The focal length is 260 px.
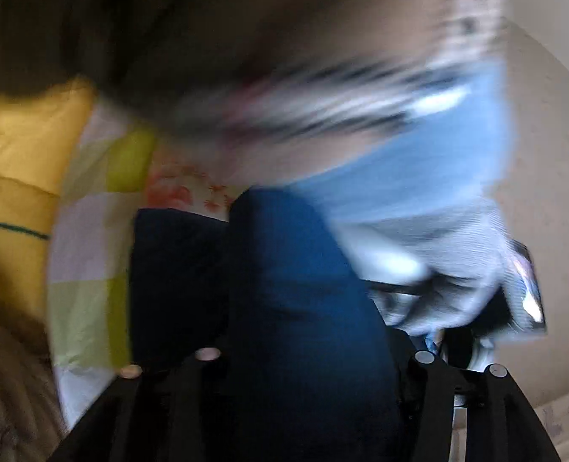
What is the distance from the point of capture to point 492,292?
113mm

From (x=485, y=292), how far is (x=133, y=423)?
0.174 metres

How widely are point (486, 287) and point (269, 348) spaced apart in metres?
0.130

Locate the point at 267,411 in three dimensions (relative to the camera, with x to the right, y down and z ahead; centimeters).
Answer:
(-0.5, 5.0, 6.0)

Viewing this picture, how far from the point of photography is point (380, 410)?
5.8 centimetres

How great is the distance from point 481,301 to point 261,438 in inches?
5.57

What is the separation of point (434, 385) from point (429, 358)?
15mm

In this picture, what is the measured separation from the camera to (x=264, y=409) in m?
0.060

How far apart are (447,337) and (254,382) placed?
17.5 cm

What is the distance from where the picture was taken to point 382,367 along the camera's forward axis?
0.070m

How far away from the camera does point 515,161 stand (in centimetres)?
103.5

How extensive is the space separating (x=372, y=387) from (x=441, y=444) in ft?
0.099

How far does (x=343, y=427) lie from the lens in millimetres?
54

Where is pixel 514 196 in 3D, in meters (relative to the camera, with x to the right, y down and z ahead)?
(1.257, -0.210, 1.015)

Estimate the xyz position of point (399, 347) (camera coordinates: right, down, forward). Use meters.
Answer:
(0.042, 0.043, 0.082)

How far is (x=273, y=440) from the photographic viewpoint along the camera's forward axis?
51 mm

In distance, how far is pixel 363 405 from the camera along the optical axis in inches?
2.34
